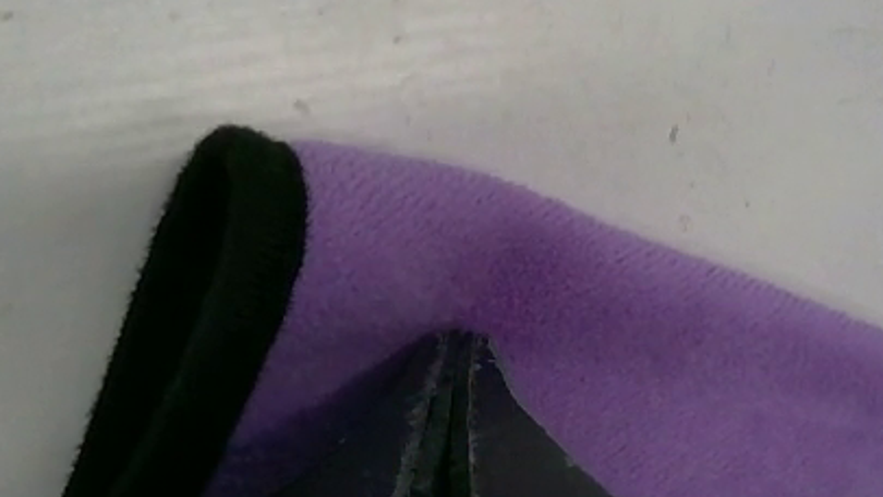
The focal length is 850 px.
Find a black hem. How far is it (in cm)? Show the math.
Location: (208, 306)
Opposite edges: (128, 314), (261, 361)
Size in pixels = sqrt((261 - 128)^2 + (361 - 314)^2) = 141 px
True size ≈ 2.1 cm
Distance = focal length * true size / size in pixels = 850 * 2.1 / 141 = 12.7 cm
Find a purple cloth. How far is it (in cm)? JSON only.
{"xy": [722, 399], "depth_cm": 18.0}
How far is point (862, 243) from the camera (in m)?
0.202
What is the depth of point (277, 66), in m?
0.142
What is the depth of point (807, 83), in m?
0.194
